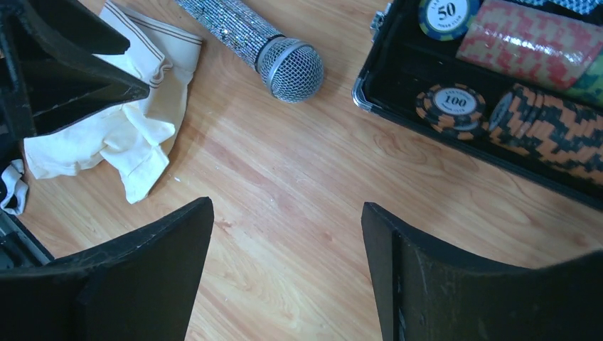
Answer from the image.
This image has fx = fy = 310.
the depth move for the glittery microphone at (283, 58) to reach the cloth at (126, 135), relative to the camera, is farther
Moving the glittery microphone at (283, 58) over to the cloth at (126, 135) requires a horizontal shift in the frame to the left.
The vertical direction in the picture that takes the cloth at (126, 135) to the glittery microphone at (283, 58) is up.
